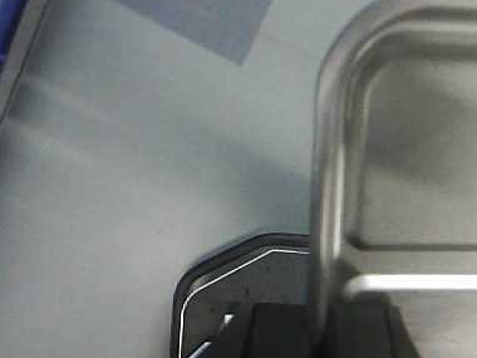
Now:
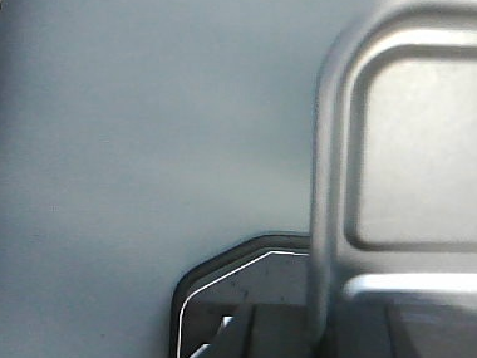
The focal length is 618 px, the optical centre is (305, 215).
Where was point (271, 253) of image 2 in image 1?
[272, 251]
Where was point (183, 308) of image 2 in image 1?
[185, 306]
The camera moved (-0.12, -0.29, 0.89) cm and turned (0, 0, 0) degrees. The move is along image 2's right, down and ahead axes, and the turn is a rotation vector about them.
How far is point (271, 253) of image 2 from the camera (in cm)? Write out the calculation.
In image 1: (272, 251)
Lens distortion: small
With the camera's turn undone = (272, 251) rotated by (0, 0, 0) degrees = (272, 251)
Shift in y = 251 - 253 = -2 px, too small to triangulate
Estimated depth ~ 93.2 cm
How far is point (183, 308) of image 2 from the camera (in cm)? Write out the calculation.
In image 1: (185, 306)
Lens distortion: small
With the camera's turn undone = (185, 306) rotated by (0, 0, 0) degrees = (185, 306)
Shift in x = 185 - 183 = 2 px, too small to triangulate
Estimated depth ~ 86.9 cm
